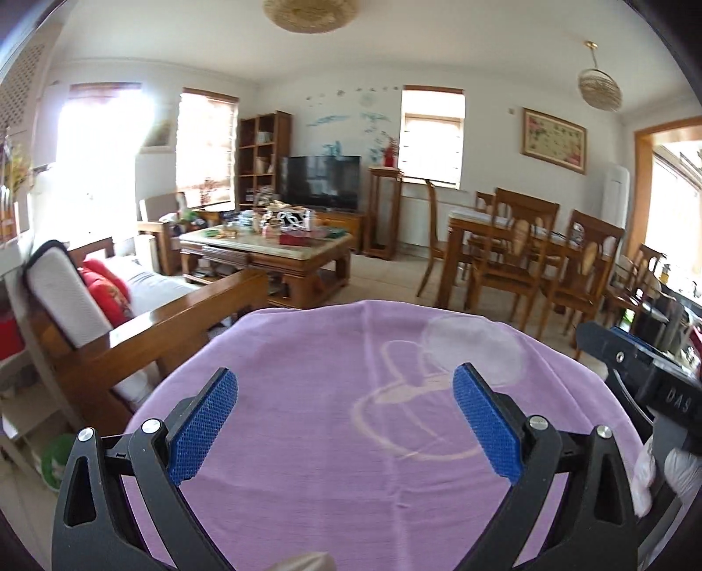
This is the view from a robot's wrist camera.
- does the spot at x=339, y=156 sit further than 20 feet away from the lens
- No.
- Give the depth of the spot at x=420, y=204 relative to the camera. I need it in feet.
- 10.6 feet.
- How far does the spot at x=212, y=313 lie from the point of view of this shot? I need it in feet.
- 2.7 feet.
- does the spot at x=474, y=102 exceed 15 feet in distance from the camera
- No.
